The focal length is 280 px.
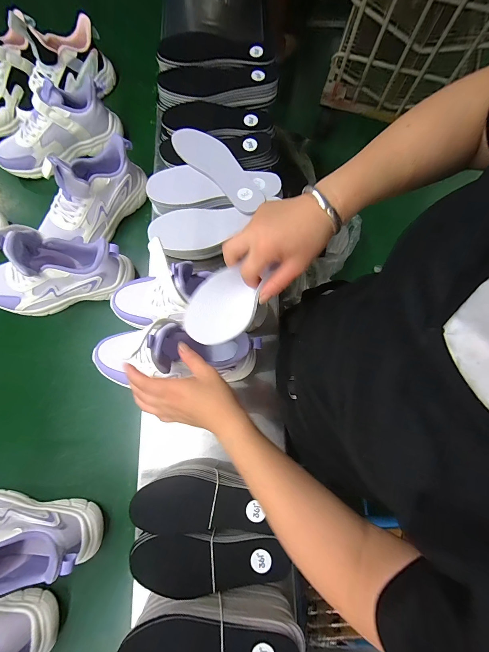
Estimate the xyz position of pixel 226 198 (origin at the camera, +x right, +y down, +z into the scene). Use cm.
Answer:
(-3.4, -22.5, 49.9)

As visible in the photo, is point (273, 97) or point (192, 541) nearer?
point (192, 541)

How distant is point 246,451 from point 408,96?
1786 millimetres

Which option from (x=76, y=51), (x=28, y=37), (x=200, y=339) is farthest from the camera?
(x=76, y=51)

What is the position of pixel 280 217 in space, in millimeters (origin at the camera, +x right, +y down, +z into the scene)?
(33, -101, 265)

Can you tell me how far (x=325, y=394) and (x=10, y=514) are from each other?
0.469 meters

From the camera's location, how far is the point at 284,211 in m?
0.268

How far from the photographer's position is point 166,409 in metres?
0.302

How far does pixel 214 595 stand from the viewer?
1.137 ft

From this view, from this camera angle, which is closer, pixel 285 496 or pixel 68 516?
pixel 285 496

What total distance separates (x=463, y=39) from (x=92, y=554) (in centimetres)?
192.3

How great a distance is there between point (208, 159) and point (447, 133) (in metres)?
0.375

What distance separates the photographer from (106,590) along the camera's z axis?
0.397m

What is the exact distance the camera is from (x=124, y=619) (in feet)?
1.295

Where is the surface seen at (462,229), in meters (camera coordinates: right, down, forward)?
(0.144, -0.063, 0.193)

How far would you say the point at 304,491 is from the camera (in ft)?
0.861

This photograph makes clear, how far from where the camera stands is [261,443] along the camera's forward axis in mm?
287

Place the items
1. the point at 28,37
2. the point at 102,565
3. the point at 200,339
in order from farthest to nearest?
1. the point at 28,37
2. the point at 102,565
3. the point at 200,339

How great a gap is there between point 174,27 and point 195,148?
65.4 centimetres

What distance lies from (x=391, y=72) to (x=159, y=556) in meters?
1.873

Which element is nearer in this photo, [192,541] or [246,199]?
[192,541]

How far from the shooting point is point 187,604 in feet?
1.088

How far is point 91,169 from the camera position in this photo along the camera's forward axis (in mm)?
503
